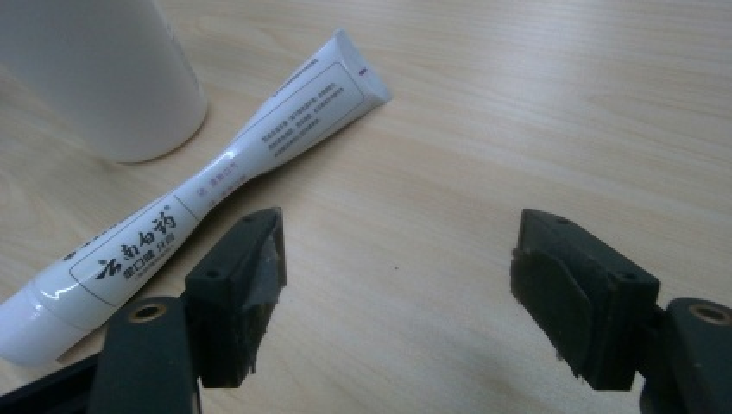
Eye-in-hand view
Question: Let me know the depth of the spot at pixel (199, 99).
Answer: 21.7 cm

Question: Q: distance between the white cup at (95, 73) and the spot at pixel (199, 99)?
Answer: 5.7 cm

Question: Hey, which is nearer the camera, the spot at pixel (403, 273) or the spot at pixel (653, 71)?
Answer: The spot at pixel (403, 273)

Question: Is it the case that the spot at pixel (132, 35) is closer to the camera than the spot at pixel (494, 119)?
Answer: Yep

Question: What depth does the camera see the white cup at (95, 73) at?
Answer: 16.5 cm

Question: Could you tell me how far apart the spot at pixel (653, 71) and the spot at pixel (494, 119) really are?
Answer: 9.3 cm

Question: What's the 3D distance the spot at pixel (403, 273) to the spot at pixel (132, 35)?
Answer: 15.9 cm

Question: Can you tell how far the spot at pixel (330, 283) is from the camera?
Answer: 15.1 cm

